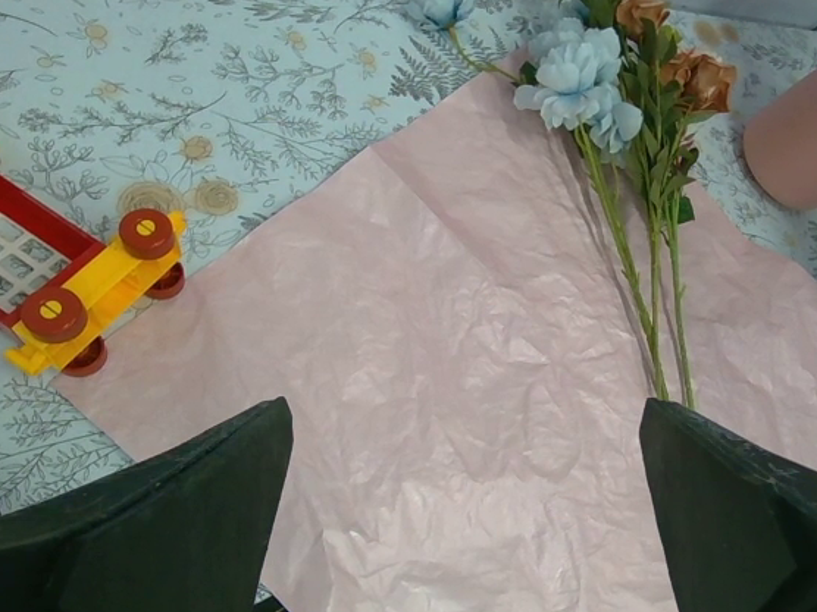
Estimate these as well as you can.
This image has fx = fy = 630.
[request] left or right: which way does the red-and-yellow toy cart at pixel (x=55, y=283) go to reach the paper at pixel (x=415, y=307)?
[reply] right
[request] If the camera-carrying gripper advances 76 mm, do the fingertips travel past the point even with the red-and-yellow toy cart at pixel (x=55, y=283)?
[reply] no
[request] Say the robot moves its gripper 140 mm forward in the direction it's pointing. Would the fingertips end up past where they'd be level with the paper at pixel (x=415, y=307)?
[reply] no
